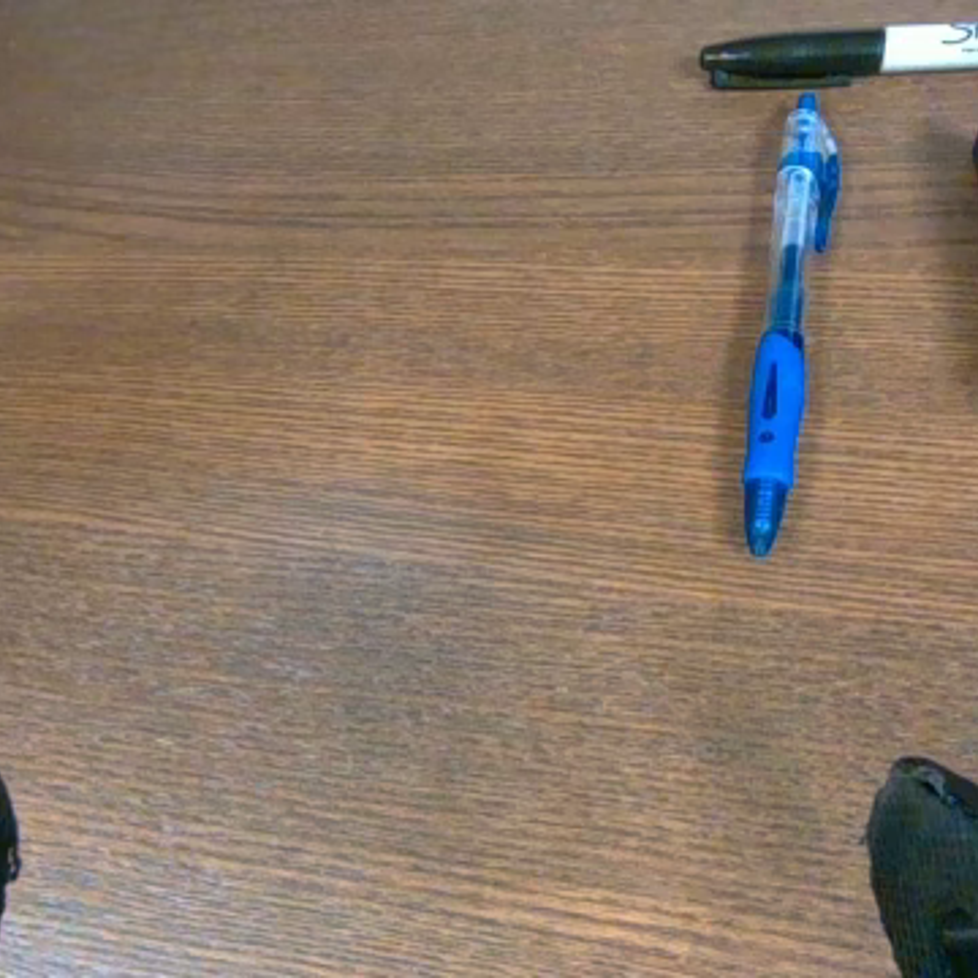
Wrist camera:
> does the blue pen located at 810,172 fall within 0.3 m of gripper tips
[a] Yes [b] No
a
